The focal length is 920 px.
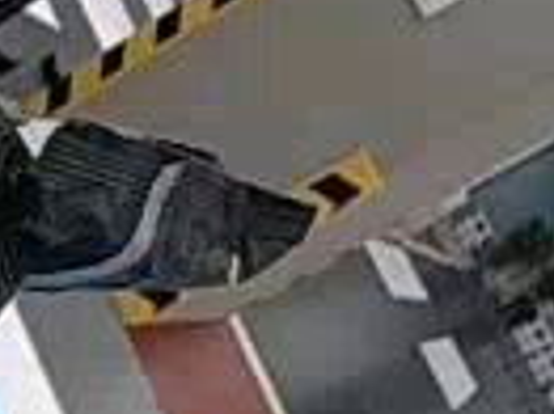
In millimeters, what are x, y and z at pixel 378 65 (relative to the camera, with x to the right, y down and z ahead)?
(266, -367, 2371)

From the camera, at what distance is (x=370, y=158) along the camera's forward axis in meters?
2.345

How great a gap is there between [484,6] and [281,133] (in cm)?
61.4

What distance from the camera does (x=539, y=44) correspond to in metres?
2.246

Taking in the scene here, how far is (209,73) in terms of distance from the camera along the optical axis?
2.516 m

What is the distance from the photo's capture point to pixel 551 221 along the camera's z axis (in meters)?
10.714

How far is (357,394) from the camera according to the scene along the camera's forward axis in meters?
4.451

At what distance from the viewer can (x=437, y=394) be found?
6.541 meters

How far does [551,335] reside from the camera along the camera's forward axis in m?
11.074

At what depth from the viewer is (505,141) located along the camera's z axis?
8.790 feet

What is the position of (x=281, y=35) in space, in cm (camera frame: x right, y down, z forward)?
(1.5, -45.9, 246.6)

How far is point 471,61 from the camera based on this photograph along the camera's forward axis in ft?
7.527

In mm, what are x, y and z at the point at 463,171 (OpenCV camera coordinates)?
(570, -109, 2780)
